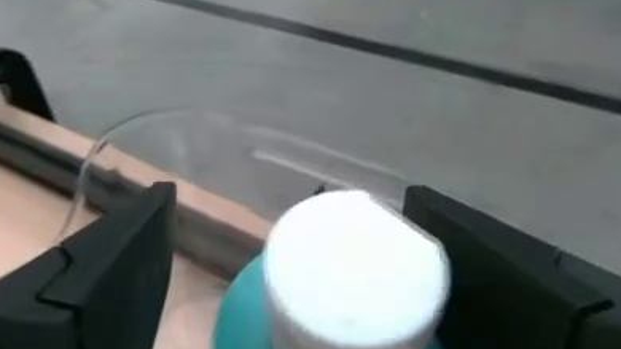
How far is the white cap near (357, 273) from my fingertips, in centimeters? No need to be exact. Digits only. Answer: 4
